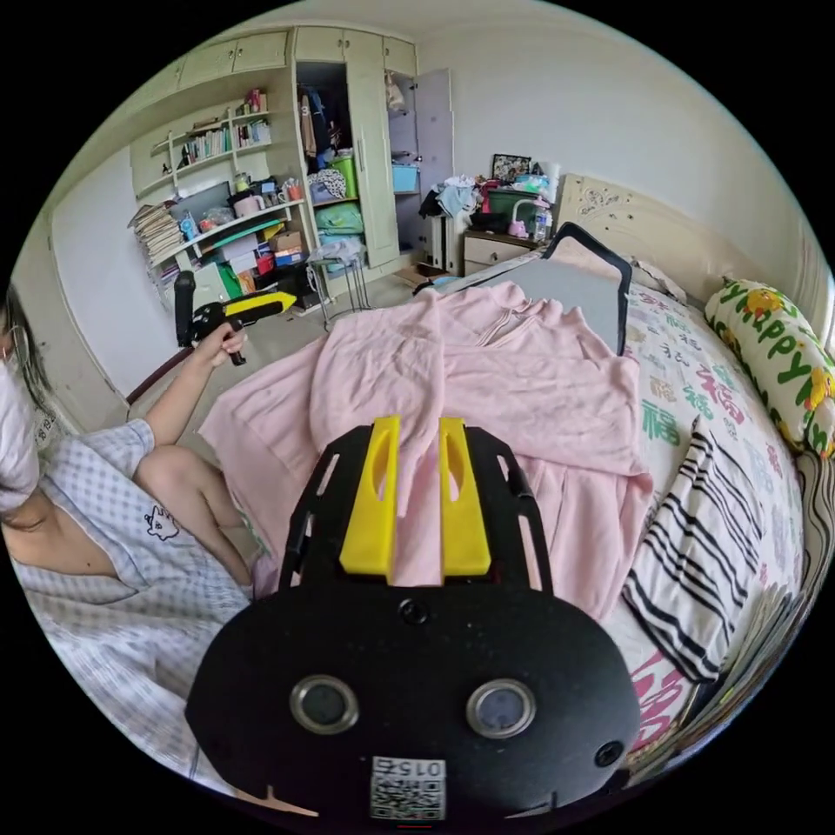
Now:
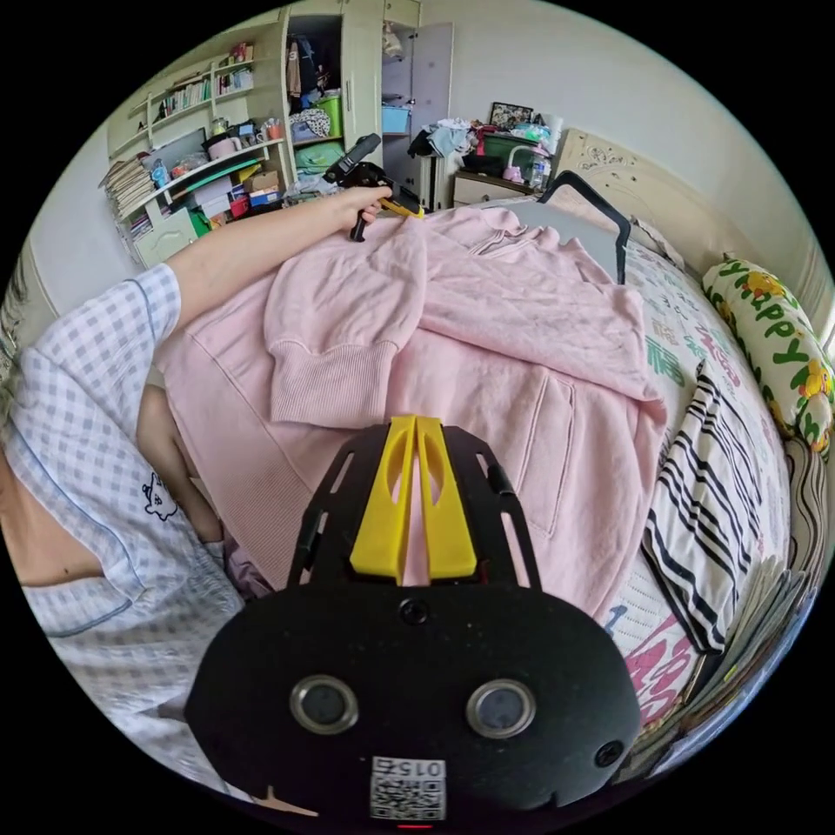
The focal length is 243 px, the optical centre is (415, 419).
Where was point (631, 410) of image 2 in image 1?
[620, 485]
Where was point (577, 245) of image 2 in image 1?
[579, 316]
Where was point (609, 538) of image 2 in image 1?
[588, 595]
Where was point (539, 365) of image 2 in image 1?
[537, 459]
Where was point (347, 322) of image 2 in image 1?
hidden
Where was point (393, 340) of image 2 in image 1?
[417, 447]
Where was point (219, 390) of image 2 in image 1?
[277, 477]
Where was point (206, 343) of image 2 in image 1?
[259, 431]
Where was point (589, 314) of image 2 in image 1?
[585, 395]
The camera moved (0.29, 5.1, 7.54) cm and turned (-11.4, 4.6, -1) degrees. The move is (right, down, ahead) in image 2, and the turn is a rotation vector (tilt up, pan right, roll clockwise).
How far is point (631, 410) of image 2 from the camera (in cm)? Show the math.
Match in image 1: (620, 485)
Lens distortion: too large to triangulate
Depth ≈ 23.5 cm
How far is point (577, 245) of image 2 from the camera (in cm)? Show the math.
Match in image 1: (579, 316)
Lens distortion: too large to triangulate
Depth ≈ 41.4 cm
